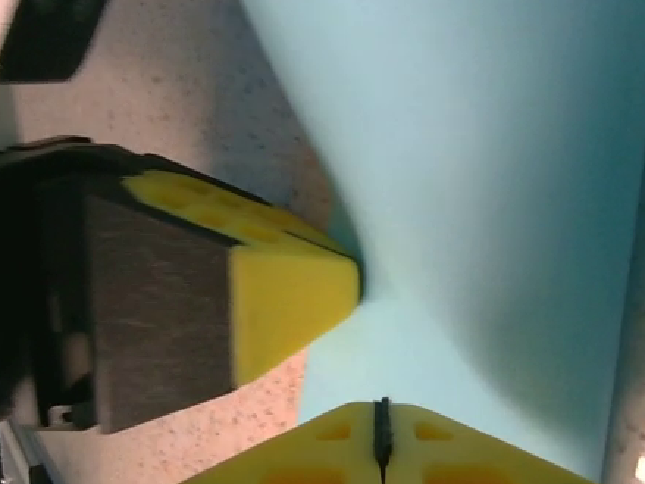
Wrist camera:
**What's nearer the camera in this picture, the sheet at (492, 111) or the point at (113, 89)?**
Of the sheet at (492, 111) and the point at (113, 89), the lower depth value goes to the sheet at (492, 111).

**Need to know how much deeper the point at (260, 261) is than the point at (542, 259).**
The depth gap between the point at (542, 259) and the farther point at (260, 261) is 0.022 m.

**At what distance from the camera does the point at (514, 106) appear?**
The image puts the point at (514, 106) at a depth of 0.111 m.

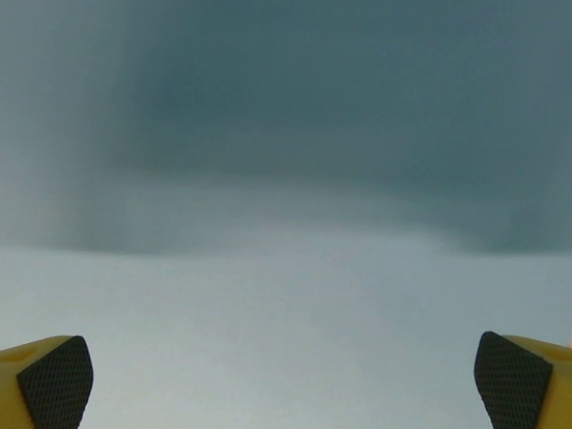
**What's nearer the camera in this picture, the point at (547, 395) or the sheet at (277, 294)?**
Of the point at (547, 395) and the sheet at (277, 294), the lower depth value goes to the point at (547, 395).

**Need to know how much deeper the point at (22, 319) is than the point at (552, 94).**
The depth gap between the point at (552, 94) and the farther point at (22, 319) is 0.021 m.

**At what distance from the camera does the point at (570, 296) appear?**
The image puts the point at (570, 296) at a depth of 0.124 m.

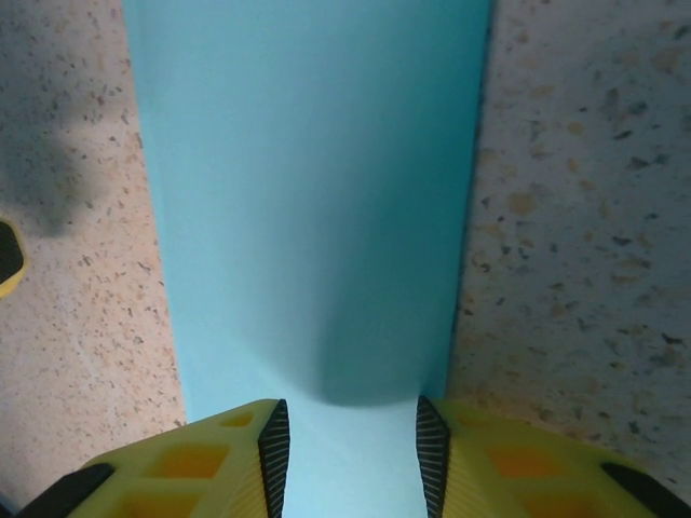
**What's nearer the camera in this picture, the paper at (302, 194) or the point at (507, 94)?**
Of the paper at (302, 194) and the point at (507, 94), the lower depth value goes to the point at (507, 94).

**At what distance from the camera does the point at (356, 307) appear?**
The image puts the point at (356, 307) at a depth of 0.100 m.

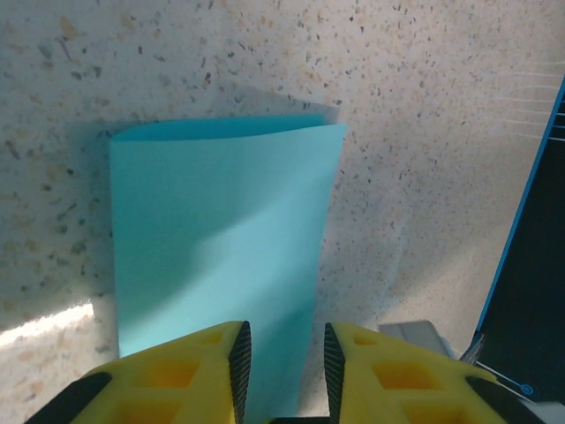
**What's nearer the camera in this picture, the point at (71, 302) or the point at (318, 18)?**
Of the point at (71, 302) and the point at (318, 18), the lower depth value goes to the point at (71, 302).

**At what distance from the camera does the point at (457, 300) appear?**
The image puts the point at (457, 300) at a depth of 0.415 m.

